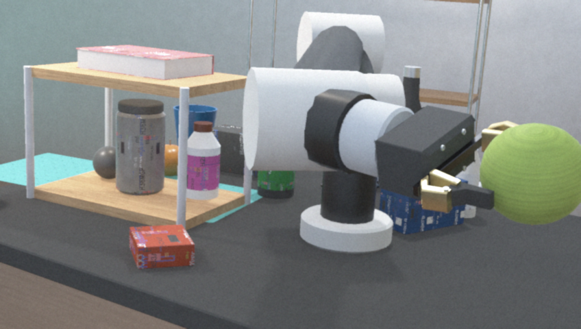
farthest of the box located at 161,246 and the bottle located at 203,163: the bottle
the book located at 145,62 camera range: 112.2 centimetres
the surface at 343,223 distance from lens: 106.6 centimetres
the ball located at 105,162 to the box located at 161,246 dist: 36.2 centimetres
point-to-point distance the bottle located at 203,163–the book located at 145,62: 18.4 centimetres
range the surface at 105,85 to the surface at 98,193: 19.3 centimetres
